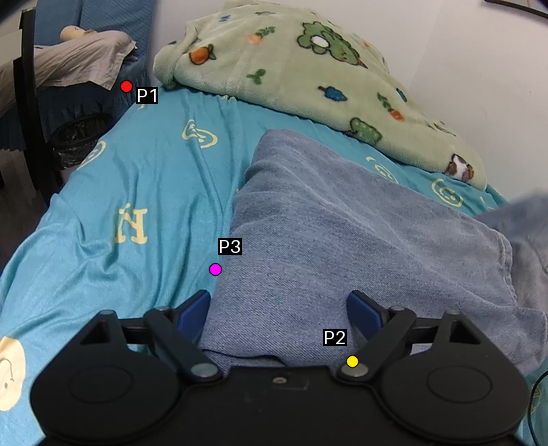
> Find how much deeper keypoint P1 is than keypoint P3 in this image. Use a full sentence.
The distance from the camera to keypoint P1 exceeds that to keypoint P3 by 396 millimetres.
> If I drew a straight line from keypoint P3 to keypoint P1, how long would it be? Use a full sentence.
A straight line from keypoint P3 to keypoint P1 would be 762 millimetres long.
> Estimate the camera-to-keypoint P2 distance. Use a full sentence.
Keypoint P2 lies at roughly 63 millimetres from the camera.
